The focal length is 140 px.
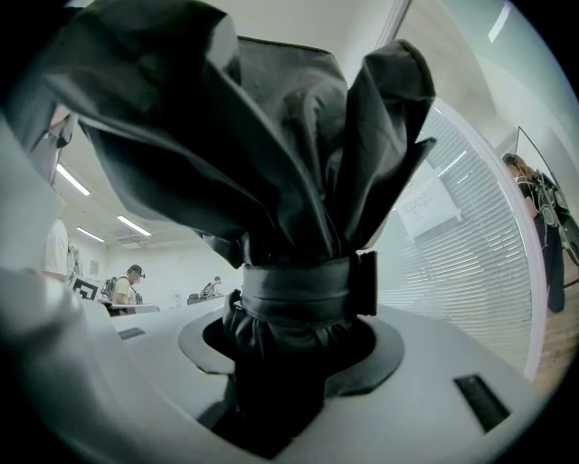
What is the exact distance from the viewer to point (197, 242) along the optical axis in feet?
12.97

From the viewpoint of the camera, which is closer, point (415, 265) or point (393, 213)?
point (415, 265)

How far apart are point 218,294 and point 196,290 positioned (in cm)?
73.2

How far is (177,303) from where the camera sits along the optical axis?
325.2cm

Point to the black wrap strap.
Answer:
(298, 291)

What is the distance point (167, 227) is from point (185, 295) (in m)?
2.37

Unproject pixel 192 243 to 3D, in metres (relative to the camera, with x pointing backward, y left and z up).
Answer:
(-3.901, 3.212, -0.437)

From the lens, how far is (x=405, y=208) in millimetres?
658

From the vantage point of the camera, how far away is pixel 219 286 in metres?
3.75

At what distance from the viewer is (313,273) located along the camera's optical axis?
0.08m

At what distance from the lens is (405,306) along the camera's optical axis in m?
0.68

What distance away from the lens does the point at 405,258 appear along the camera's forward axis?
2.277 feet

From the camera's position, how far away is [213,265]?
3.97m

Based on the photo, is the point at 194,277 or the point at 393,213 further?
the point at 194,277

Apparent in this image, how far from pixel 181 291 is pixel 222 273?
1.51 metres

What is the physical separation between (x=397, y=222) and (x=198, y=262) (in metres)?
4.98

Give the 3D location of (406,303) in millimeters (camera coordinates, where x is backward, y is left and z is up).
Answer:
(-676, -765, -482)
